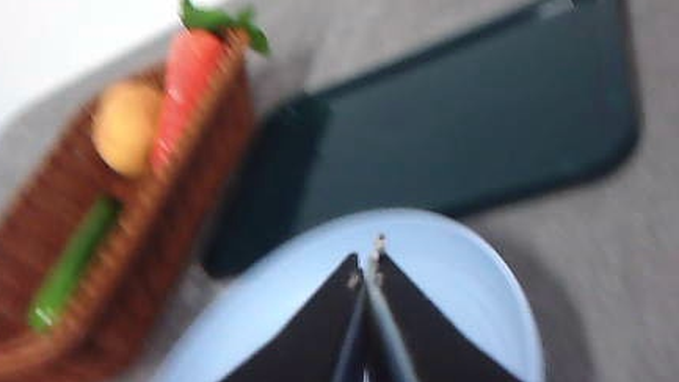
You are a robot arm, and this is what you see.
To look directly at the blue plate at (453, 266), should a person facing the camera head-on turn right or left?
Left.
If a hook dragged the blue plate at (453, 266) horizontally until it lined up with the picture's centre, would it move right or left?
Left.
